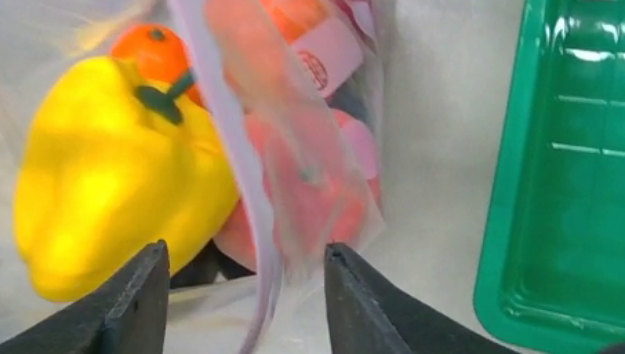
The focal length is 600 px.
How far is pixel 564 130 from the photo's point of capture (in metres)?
0.34

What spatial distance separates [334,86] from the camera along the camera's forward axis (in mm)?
273

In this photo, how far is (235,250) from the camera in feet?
0.78

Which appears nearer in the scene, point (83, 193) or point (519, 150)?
point (83, 193)

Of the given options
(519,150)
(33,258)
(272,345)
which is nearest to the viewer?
(33,258)

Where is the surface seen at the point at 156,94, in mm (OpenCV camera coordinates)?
(-55, -29, 207)

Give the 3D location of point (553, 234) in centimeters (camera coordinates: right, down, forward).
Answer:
(13.0, 3.1, 33.9)

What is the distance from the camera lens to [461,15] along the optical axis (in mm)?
370

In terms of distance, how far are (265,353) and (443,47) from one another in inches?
8.80

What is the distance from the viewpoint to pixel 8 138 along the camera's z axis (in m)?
0.48

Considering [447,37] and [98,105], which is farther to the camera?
[447,37]

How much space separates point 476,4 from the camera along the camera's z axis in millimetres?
368

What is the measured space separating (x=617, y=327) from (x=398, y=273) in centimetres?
11.6

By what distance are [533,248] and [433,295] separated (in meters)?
0.06

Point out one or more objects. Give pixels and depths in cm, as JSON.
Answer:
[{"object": "yellow pepper", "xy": [106, 171], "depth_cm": 18.9}]

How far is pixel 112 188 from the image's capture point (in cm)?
18.9

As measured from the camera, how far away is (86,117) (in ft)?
0.64

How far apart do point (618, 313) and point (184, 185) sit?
24.6 centimetres
